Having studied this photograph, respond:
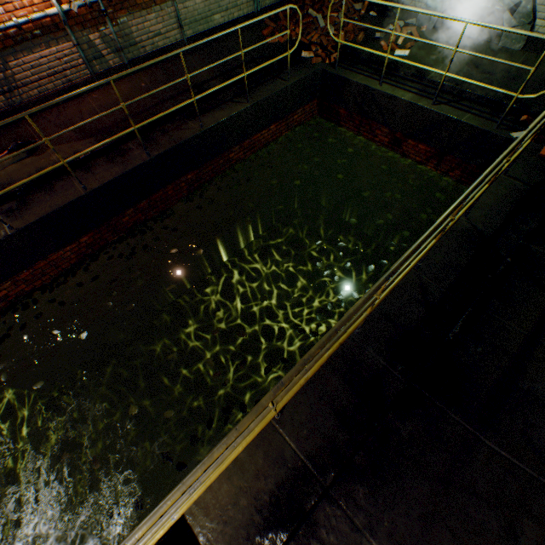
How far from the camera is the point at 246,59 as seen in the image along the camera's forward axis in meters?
6.81

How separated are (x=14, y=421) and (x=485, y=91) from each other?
1380cm

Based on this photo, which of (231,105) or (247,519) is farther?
(231,105)

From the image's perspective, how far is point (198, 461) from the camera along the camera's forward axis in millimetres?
6574

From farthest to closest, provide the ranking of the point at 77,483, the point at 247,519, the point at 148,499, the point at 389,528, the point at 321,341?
the point at 77,483 > the point at 148,499 > the point at 247,519 > the point at 389,528 > the point at 321,341

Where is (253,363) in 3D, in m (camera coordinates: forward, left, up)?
(7.98, 0.56, -2.66)

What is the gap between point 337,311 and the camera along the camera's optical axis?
8422 mm

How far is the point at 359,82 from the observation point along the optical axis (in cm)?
620

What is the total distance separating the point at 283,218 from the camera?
9.84 m

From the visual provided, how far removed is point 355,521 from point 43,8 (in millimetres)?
8358

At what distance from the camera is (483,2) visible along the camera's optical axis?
5617 mm

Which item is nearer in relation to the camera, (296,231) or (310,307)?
(310,307)

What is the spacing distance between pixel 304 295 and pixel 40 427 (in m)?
8.06

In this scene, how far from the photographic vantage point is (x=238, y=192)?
7441mm

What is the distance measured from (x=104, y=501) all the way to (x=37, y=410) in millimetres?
3008

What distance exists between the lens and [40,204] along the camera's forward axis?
183 inches

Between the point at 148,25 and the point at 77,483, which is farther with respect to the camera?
the point at 77,483

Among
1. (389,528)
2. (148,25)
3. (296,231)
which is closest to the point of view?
(389,528)

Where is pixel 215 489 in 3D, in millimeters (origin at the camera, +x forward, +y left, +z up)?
(2465, 512, -1960)

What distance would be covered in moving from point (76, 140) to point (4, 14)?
1.91m

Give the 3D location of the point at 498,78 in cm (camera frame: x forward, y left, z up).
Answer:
(557, -462, 396)

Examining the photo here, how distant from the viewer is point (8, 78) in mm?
4875

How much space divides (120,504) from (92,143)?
26.4ft
